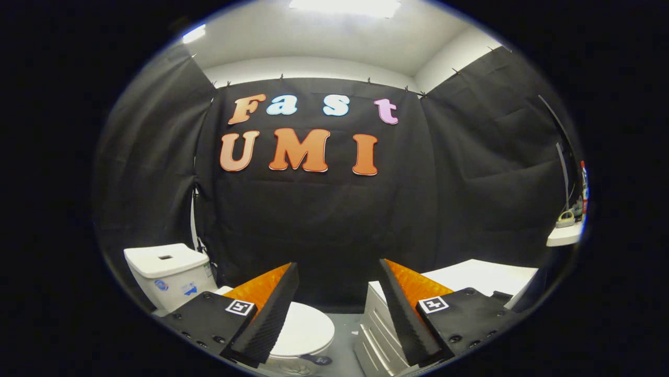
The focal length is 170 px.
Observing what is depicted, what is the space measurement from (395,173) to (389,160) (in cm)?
11.0

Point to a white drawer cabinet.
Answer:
[379,326]

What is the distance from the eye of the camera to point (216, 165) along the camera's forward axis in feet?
3.54

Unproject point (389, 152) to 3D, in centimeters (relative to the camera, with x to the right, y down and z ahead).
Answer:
(35.2, -35.0, 115.7)

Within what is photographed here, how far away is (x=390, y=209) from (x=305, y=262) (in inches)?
28.86

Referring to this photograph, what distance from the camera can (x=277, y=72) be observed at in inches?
47.64

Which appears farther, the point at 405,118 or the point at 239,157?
the point at 405,118

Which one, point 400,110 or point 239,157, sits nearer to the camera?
point 239,157

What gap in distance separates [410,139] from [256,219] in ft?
4.31

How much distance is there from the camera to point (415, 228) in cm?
112.9

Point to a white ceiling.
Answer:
(314,47)

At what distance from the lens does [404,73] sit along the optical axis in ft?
4.87

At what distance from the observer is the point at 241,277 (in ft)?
3.57

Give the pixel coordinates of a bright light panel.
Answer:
(345,6)

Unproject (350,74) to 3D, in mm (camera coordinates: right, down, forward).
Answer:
(111, -1393, 1302)

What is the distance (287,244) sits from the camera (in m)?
1.10

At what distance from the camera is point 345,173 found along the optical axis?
112.5cm

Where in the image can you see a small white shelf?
(564, 235)

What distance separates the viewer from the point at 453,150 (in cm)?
99.4

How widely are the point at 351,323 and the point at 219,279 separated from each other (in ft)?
4.05
